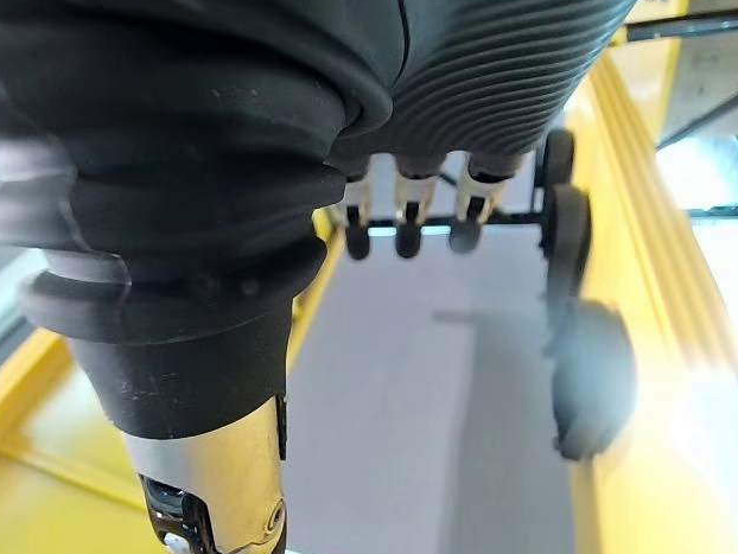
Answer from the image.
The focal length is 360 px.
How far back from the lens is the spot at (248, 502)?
7.3 cm

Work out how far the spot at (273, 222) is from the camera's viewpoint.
5.2 cm

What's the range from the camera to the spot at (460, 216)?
16.7 cm

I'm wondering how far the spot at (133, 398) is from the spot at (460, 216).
14.4 cm

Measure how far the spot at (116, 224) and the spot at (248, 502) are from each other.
6.2 cm

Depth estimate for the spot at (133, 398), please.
5.8 cm

